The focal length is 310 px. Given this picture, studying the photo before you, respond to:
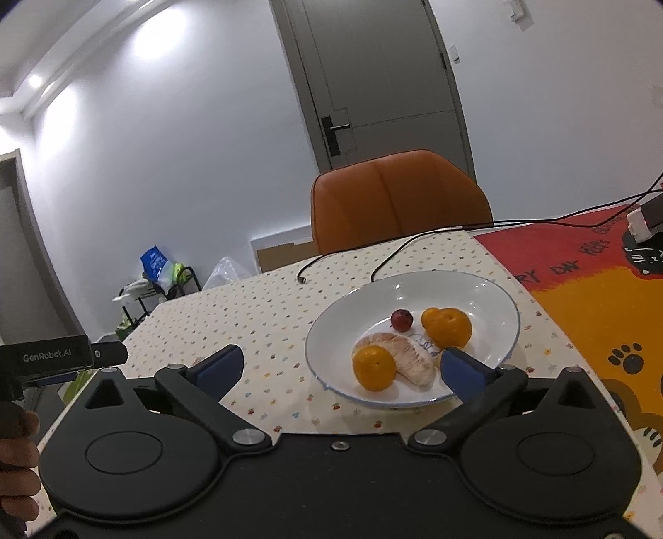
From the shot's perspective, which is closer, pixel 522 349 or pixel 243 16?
pixel 522 349

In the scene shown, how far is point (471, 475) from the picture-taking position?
43mm

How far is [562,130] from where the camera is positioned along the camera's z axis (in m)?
0.721

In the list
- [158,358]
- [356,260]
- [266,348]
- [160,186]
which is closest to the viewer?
[266,348]

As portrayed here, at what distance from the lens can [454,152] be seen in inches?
62.18

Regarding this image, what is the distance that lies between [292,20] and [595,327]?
6.228ft

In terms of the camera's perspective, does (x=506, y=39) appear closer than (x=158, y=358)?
No

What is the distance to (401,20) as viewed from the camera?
1280mm

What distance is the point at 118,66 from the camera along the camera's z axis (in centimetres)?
133.4

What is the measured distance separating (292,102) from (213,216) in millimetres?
820

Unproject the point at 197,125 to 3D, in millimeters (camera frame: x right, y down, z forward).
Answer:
(-853, -882, 1544)

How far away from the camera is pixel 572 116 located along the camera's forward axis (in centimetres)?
63.7

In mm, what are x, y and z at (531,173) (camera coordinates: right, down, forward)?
(755, -398, 1011)

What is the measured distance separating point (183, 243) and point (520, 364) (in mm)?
2003

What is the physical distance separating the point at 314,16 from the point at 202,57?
2.299ft

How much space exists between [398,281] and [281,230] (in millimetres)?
1504

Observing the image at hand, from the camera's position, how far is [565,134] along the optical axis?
0.715 meters

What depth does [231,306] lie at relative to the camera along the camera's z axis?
51.5cm

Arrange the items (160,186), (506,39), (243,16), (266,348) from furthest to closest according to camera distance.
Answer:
(160,186)
(243,16)
(506,39)
(266,348)

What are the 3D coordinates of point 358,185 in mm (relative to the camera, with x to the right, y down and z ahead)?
(42, -214, 720)

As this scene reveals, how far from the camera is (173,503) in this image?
0.111ft

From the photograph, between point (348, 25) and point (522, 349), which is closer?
point (522, 349)

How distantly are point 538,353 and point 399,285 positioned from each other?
180 mm
